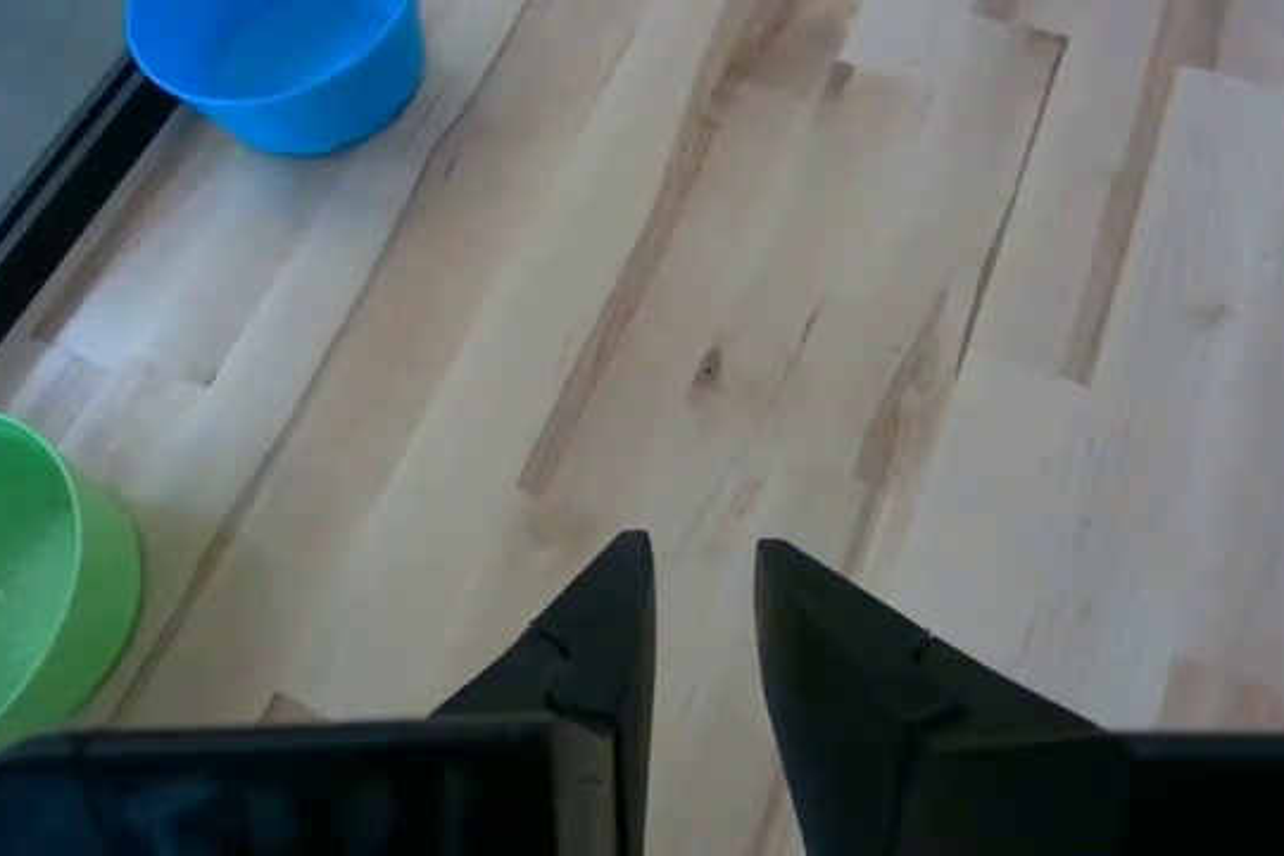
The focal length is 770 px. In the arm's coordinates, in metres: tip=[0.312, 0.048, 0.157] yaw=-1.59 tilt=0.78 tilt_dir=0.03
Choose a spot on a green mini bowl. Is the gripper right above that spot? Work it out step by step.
Green mini bowl: pixel (8, 578)
Spot straight below the gripper: (700, 688)
Gap right in the image ~ -0.251 m
Gap up in the image ~ 0.039 m
Image right, in the arm's axes = (cos(yaw), sin(yaw)) = (cos(-1.59), sin(-1.59)) = (-0.019, -1.000)
Image up, in the arm's axes = (-sin(yaw), cos(yaw)) = (1.000, -0.019)
Move = gap right * image right + gap up * image up = -0.251 * (-0.019, -1.000) + 0.039 * (1.000, -0.019) = (0.044, 0.250) m
New position = tip + move = (0.312, 0.048) + (0.044, 0.250) = (0.356, 0.298) m
Length of the move = sqrt(0.044**2 + 0.250**2) = 0.254 m
Lined up (within 0.02 m)? 0.254 >= 0.02, so no
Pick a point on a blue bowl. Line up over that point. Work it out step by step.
Blue bowl: pixel (272, 48)
Spot straight below the gripper: (700, 688)
Gap right in the image ~ -0.189 m
Gap up in the image ~ 0.281 m
Image right, in the arm's axes = (cos(yaw), sin(yaw)) = (cos(-1.59), sin(-1.59)) = (-0.019, -1.000)
Image up, in the arm's axes = (-sin(yaw), cos(yaw)) = (1.000, -0.019)
Move = gap right * image right + gap up * image up = -0.189 * (-0.019, -1.000) + 0.281 * (1.000, -0.019) = (0.285, 0.184) m
New position = tip + move = (0.312, 0.048) + (0.285, 0.184) = (0.597, 0.232) m
Length of the move = sqrt(0.285**2 + 0.184**2) = 0.339 m
Lined up before moving (within 0.02 m)? 0.339 >= 0.02, so no
